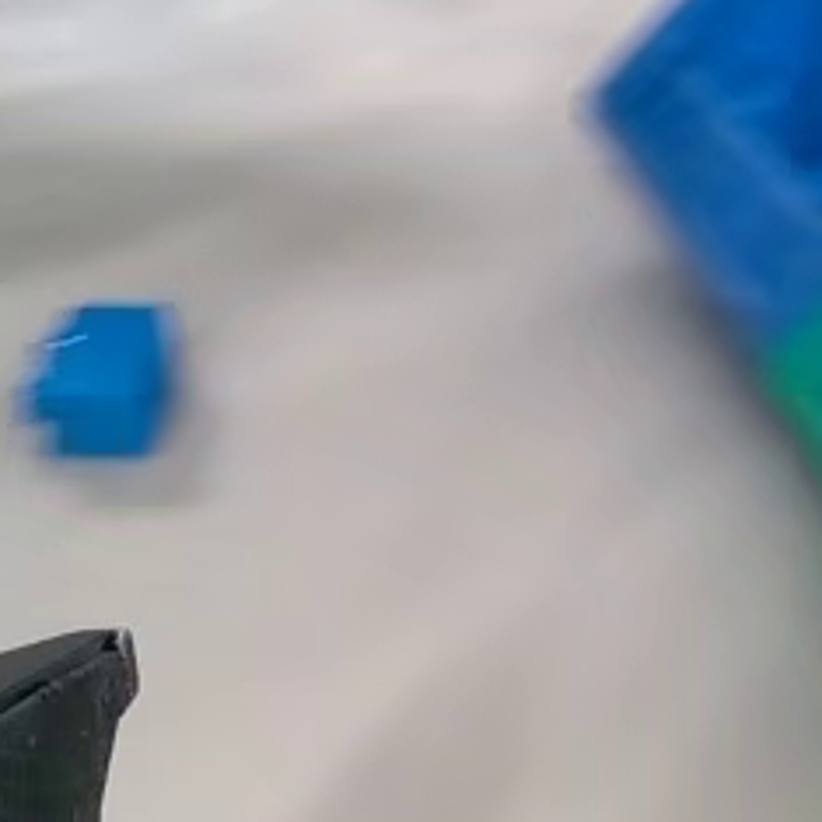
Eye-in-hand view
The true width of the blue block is 2.7 cm.
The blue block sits 25.6 cm from the camera.
